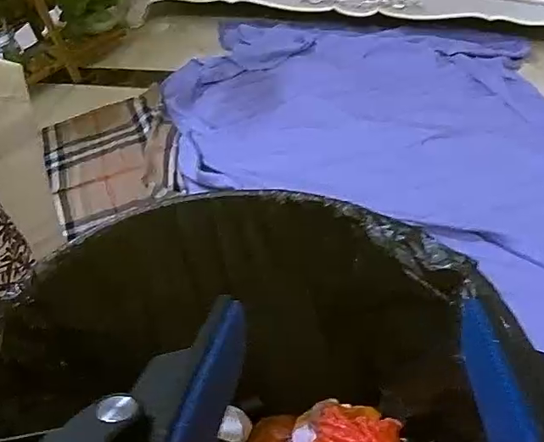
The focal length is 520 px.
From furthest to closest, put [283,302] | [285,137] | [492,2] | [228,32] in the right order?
[228,32]
[492,2]
[285,137]
[283,302]

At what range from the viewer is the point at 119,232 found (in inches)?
10.95

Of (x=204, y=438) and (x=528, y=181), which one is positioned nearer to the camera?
(x=204, y=438)

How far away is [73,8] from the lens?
1417 mm

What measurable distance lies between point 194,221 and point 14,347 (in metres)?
0.12

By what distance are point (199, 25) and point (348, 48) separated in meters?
0.55

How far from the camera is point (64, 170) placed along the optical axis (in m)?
1.22

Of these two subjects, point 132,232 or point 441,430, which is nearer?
point 441,430

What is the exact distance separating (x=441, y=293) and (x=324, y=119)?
1026 millimetres

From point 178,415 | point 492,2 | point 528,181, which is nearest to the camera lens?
point 178,415

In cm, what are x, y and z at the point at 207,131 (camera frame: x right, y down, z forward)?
(-15.8, -21.4, 124.6)

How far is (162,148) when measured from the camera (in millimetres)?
1221

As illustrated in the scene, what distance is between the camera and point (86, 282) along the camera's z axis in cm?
27.7

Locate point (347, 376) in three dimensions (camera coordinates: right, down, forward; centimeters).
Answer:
(4.5, 9.8, 31.7)

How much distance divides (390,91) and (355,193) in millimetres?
382

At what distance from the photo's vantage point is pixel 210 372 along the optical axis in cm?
9.4

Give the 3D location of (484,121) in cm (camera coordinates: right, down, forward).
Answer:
(50.4, -23.5, 116.1)

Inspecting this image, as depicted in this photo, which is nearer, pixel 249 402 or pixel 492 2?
pixel 249 402

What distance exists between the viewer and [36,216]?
0.50 metres

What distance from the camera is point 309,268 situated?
0.29m

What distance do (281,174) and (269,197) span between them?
0.83 metres

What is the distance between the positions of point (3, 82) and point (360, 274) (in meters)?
0.41

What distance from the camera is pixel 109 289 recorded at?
286 millimetres
